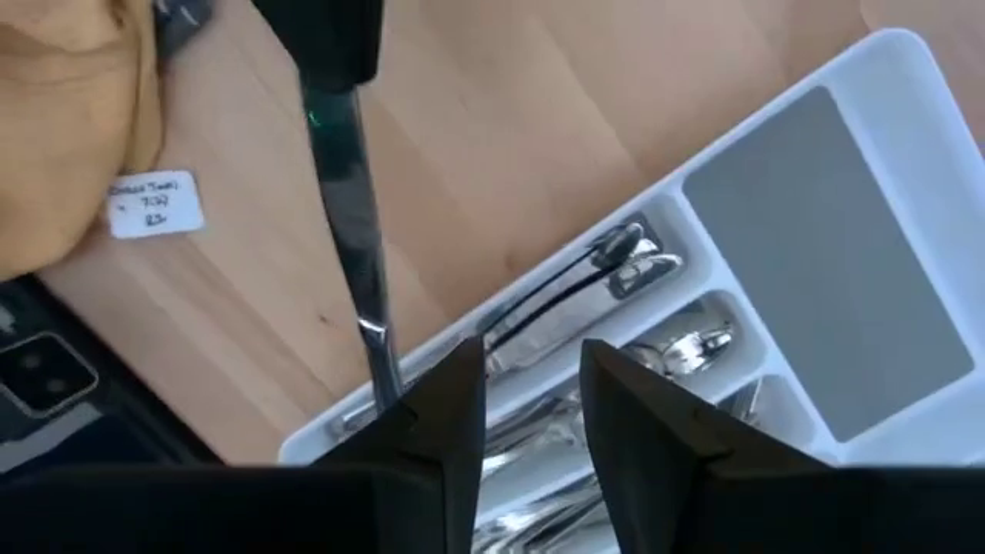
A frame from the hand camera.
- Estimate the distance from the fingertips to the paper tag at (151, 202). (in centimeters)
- Around 28 cm to the paper tag at (151, 202).
